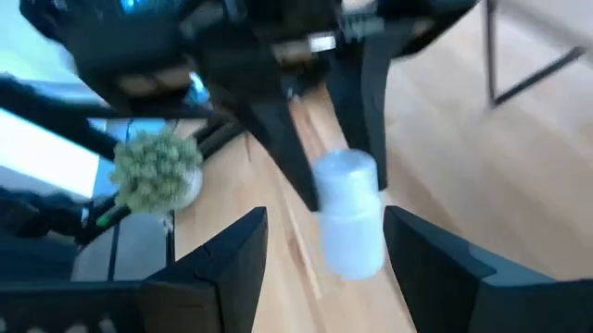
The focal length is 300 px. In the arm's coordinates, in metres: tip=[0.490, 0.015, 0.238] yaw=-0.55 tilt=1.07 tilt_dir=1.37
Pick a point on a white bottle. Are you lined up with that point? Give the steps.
White bottle: pixel (357, 185)
Spot straight below the gripper: (378, 254)
Error right in the image ≈ 0.005 m (as if seen from straight overhead; perspective puts the point's pixel left of the landing spot)
Error up in the image ≈ 0.021 m
Image right, in the arm's axes = (cos(yaw), sin(yaw)) = (cos(-0.55), sin(-0.55)) = (0.853, -0.523)
Image up, in the arm's axes = (-sin(yaw), cos(yaw)) = (0.523, 0.853)
Move = error right · image right + error up · image up = 0.005 · (0.853, -0.523) + 0.021 · (0.523, 0.853) = (0.015, 0.015) m
Target = tip + move = (0.490, 0.015) + (0.015, 0.015) = (0.505, 0.030) m
Length of the move = √(0.015² + 0.015²) = 0.021 m
Lined up (within 0.02 m)? 0.021 ≥ 0.02, so no
